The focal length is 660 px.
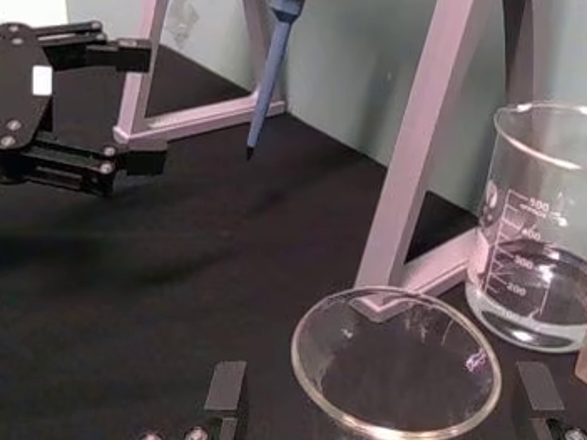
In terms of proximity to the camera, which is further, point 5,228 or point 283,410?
point 5,228

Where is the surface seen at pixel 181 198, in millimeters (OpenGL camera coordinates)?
(-80, 16, -485)

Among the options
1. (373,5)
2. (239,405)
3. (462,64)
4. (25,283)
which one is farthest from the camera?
(373,5)

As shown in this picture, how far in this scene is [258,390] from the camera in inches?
12.97

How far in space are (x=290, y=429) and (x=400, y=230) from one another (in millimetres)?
114

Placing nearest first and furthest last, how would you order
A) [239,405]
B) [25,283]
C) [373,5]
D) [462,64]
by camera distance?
[239,405] < [462,64] < [25,283] < [373,5]

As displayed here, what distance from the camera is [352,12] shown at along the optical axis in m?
0.537

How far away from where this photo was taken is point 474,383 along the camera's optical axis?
0.154 metres

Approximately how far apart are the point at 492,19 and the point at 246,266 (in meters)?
0.229

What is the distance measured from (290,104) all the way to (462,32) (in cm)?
34.0

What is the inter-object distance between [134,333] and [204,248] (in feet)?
0.285

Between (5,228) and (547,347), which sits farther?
(5,228)

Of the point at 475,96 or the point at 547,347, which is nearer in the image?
the point at 547,347

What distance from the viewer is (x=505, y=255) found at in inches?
13.66

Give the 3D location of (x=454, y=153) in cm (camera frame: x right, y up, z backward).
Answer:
(12.3, 5.1, -49.4)

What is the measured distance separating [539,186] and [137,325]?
8.77 inches

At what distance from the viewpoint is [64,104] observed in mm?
621

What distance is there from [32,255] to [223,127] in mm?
231

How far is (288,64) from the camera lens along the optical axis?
0.622m

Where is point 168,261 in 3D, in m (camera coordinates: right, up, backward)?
(-0.076, -0.025, -0.417)

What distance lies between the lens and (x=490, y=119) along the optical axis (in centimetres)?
46.1

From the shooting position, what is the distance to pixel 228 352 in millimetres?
351

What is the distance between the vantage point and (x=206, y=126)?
58.8 centimetres
